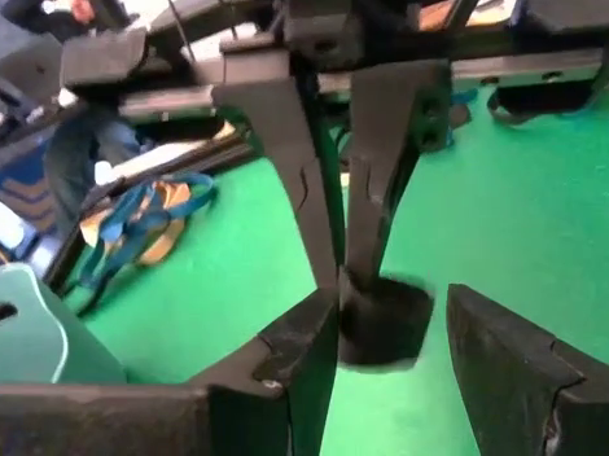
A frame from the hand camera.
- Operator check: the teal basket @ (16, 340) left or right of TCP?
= left
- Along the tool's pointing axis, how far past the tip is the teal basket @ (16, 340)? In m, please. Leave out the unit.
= 0.187
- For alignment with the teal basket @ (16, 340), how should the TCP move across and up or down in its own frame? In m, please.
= left 0.288, down 0.145
